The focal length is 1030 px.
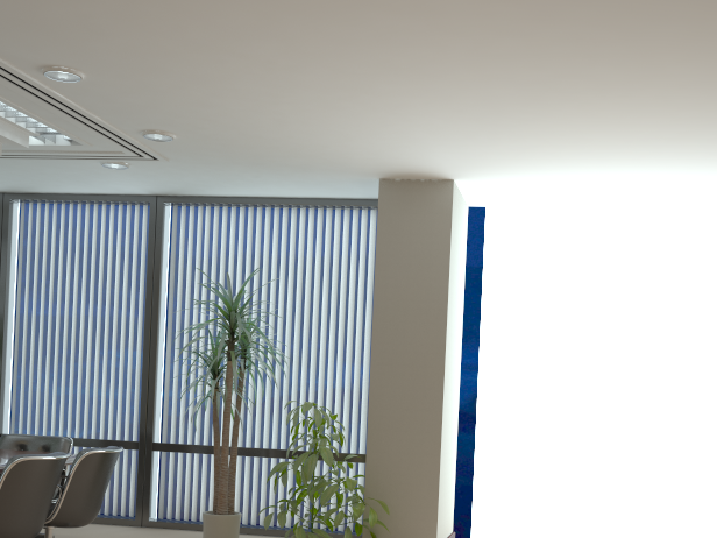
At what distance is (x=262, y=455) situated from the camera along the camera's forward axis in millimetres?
9190

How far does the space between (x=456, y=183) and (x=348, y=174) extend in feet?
2.87

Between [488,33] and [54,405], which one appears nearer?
[488,33]

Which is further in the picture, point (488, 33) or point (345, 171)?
point (345, 171)

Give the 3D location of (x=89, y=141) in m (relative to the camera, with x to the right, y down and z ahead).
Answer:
(-1.94, -0.90, 7.74)

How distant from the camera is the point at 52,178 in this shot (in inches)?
362

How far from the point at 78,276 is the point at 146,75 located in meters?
4.30

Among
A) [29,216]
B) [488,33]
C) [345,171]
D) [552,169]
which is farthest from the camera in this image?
[29,216]

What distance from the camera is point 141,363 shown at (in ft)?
31.8

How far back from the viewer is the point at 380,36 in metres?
5.17

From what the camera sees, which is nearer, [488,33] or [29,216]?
[488,33]

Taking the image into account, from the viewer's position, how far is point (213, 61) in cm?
572

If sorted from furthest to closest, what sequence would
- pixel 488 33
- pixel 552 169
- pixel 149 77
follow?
pixel 552 169 → pixel 149 77 → pixel 488 33

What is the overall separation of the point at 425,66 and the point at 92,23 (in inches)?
65.9

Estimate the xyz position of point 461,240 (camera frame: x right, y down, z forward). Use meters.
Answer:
(0.89, -0.24, 8.89)

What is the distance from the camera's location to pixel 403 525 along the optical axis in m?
7.98

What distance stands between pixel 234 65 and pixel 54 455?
2528 millimetres

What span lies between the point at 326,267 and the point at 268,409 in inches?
54.8

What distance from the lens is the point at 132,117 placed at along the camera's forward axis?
22.9 feet

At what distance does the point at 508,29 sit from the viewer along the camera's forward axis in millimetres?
4958

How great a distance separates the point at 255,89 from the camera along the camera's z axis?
20.3ft

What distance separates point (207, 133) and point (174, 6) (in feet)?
7.66

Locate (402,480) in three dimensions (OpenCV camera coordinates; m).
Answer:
(0.34, 1.68, 8.03)
